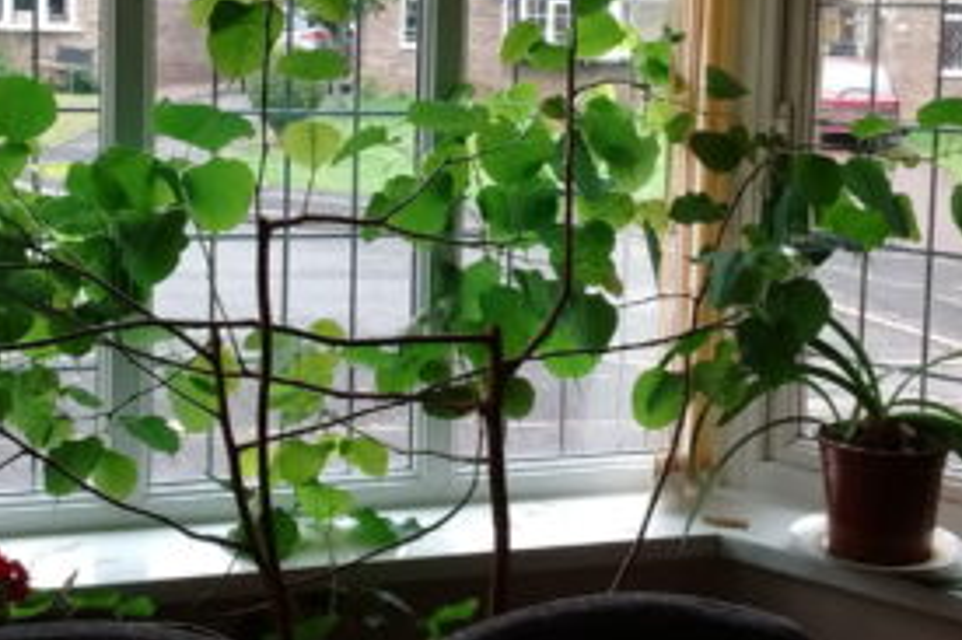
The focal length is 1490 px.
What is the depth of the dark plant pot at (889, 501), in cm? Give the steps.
Edges: (881, 446), (881, 567)
True span ≈ 23.9 cm
Span in the image = 567 − 446 = 121 px
Depth = focal length × true span ÷ span in the image = 1490 × 23.9 ÷ 121 = 294.3 cm
